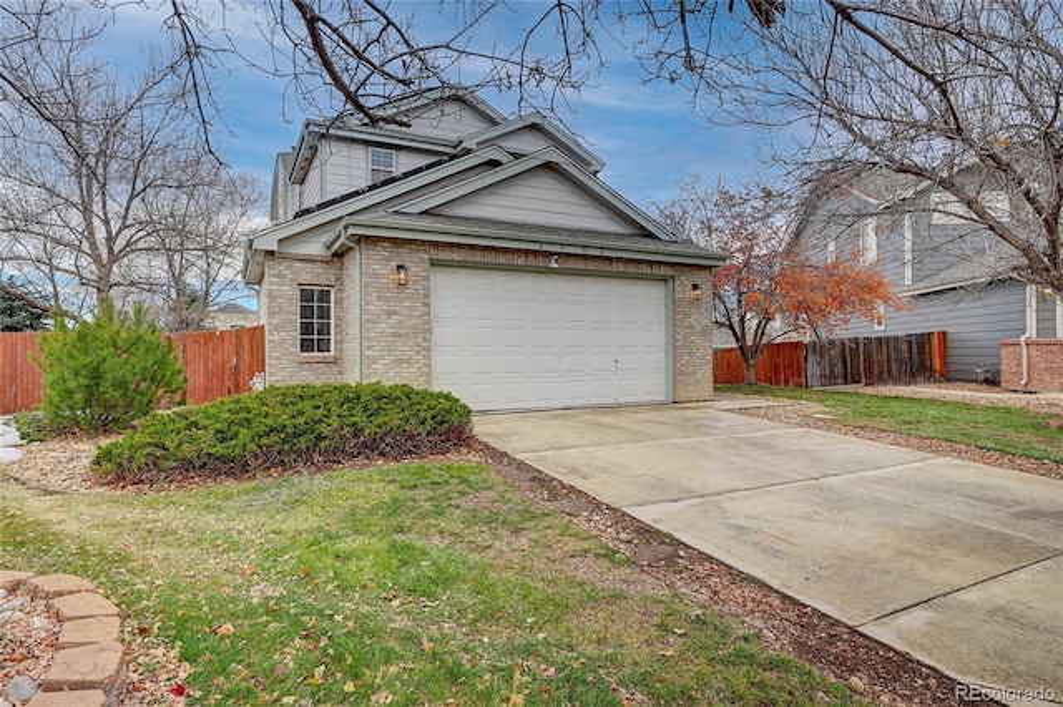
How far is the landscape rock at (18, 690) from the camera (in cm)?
218.9
